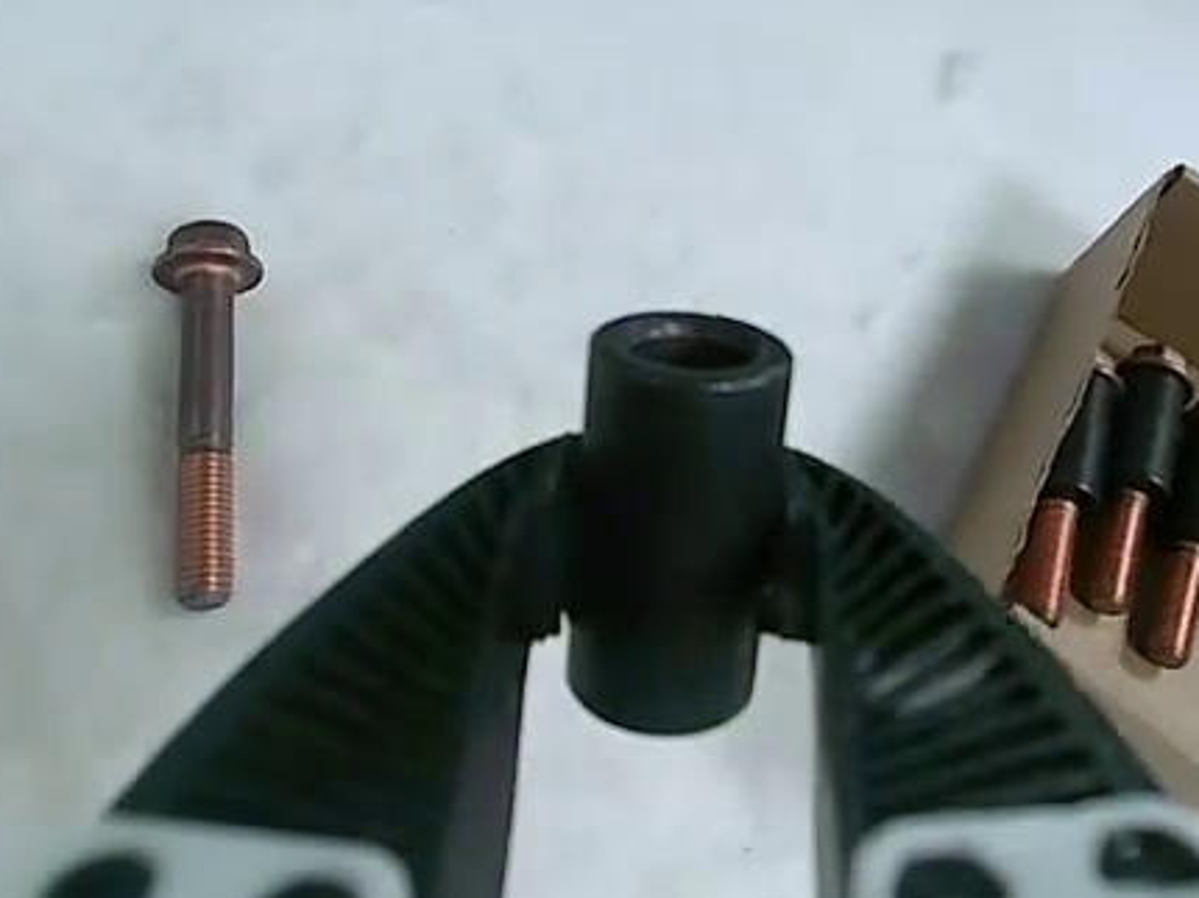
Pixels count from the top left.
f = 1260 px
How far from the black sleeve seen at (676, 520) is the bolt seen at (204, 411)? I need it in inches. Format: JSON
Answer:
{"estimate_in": 6}
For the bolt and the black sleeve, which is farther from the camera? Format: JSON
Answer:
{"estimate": "bolt"}
